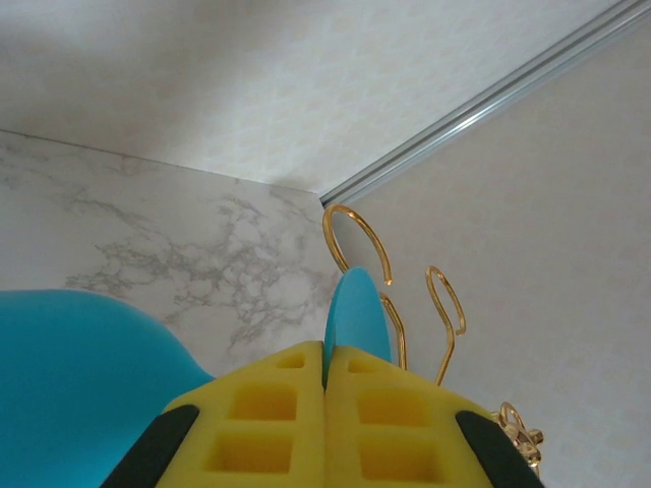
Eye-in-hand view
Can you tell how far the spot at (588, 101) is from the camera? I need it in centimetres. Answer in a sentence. Looking through the camera, the spot at (588, 101) is about 66.7 cm away.
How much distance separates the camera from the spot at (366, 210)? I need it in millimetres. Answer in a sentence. Relative to the camera, the spot at (366, 210) sits at a depth of 885 mm.
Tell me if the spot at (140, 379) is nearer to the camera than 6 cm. No
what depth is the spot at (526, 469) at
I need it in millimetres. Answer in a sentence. The distance from the camera to the spot at (526, 469) is 51 mm.
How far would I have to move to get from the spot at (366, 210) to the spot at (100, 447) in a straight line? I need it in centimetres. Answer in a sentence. The distance separating the spot at (366, 210) and the spot at (100, 447) is roughly 79.7 cm.
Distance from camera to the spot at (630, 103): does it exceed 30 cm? Yes
